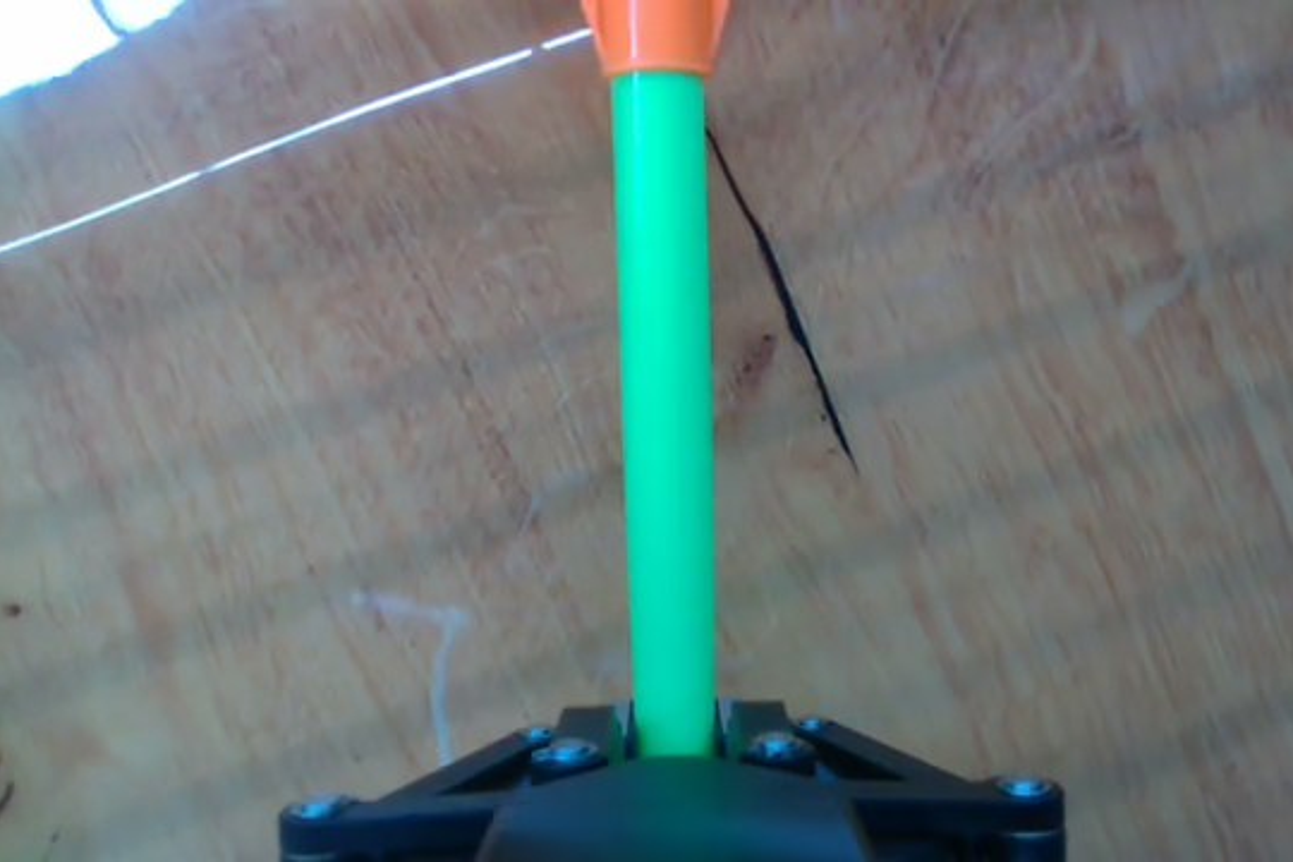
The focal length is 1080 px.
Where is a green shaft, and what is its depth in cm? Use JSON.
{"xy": [654, 96], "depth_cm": 14.0}
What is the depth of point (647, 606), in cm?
14.6
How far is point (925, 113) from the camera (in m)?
0.283
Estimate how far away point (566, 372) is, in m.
0.277
